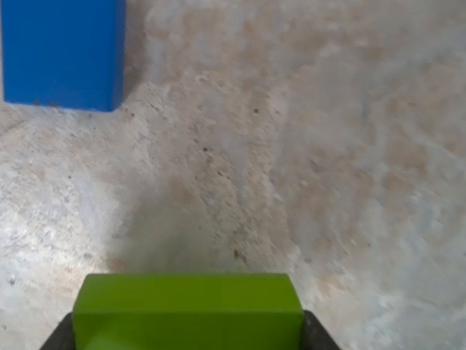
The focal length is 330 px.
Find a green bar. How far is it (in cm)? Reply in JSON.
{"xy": [174, 337], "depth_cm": 8.3}
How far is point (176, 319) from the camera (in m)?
0.082
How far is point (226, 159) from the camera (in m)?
0.108
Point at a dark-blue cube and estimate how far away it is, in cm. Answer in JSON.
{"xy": [61, 18], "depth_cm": 8.3}
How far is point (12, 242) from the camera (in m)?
0.113
